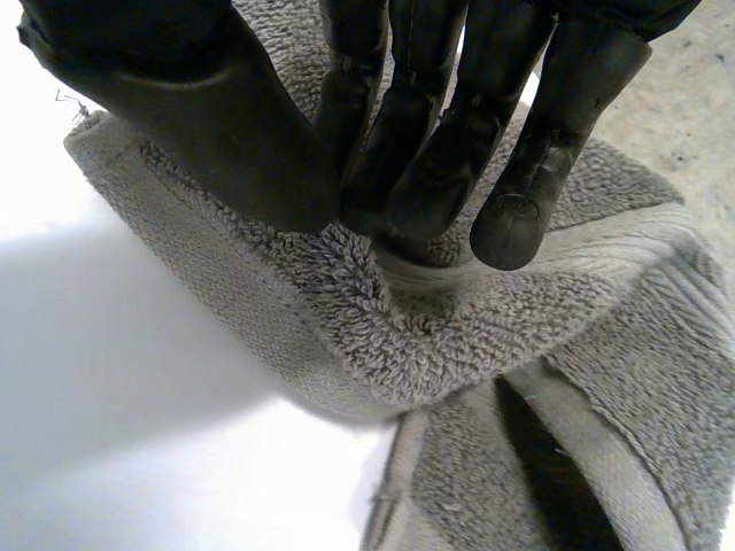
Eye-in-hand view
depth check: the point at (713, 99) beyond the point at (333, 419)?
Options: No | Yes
Yes

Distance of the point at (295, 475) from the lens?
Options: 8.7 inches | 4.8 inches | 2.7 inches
4.8 inches

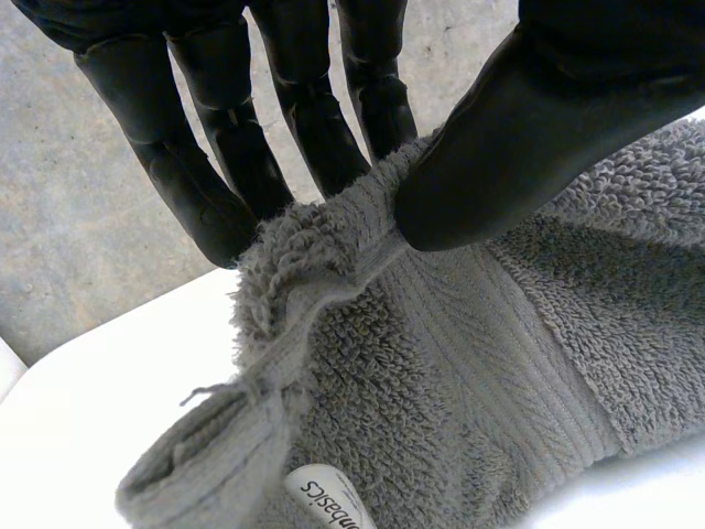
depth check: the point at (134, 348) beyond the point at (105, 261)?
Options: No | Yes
No

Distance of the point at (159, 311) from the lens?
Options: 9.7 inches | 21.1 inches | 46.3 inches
21.1 inches

